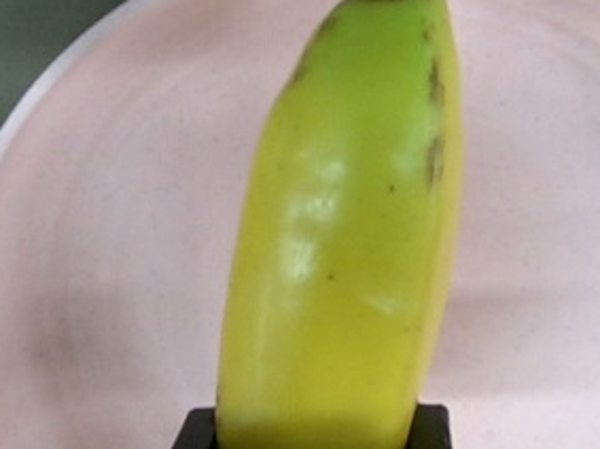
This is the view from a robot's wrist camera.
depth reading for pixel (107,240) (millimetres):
198
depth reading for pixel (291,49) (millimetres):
176
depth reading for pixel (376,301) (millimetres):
125
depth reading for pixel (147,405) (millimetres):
214
